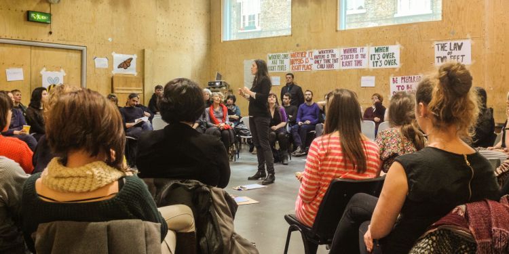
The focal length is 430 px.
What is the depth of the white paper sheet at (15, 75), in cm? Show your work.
Edges: (5, 74), (23, 74)
Physical size ~ 32.8 cm
Size in the image = 23 - 5 = 18 px
Depth = focal length * physical size / size in the image = 430 * 32.8 / 18 = 783.6 cm
